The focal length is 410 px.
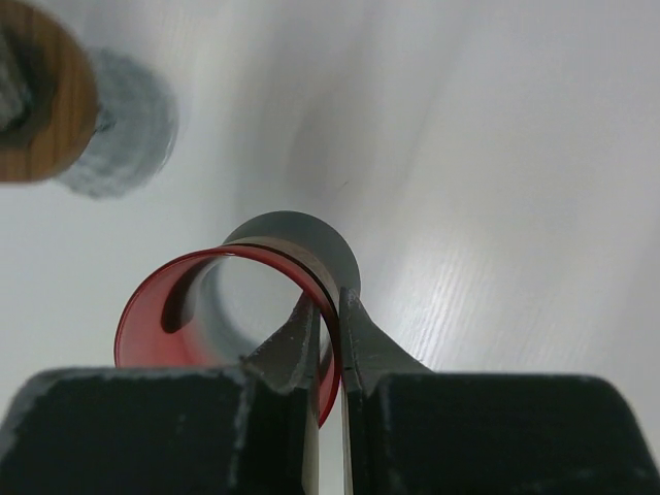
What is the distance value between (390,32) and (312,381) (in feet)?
0.955

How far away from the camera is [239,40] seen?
0.301m

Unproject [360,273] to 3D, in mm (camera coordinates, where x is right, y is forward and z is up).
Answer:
(20, 314, -18)

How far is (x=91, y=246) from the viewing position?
0.330 metres

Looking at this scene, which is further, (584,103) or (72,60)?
(584,103)

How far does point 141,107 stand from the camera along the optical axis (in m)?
0.276

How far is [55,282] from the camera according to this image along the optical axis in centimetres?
33.7

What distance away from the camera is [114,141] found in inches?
10.10

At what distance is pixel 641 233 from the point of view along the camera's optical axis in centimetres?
29.2

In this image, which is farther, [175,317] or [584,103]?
[584,103]

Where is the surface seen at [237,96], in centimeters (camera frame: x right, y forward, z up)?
(-7.4, 30.6, 11.7)

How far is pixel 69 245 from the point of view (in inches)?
13.06

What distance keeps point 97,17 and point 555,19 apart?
13.40 inches

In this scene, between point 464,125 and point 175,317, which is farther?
point 464,125

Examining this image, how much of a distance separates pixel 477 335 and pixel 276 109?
0.232 meters

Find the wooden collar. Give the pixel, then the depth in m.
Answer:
[50,100], 0.214 m

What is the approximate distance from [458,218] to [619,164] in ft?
0.393

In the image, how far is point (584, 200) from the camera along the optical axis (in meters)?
0.293
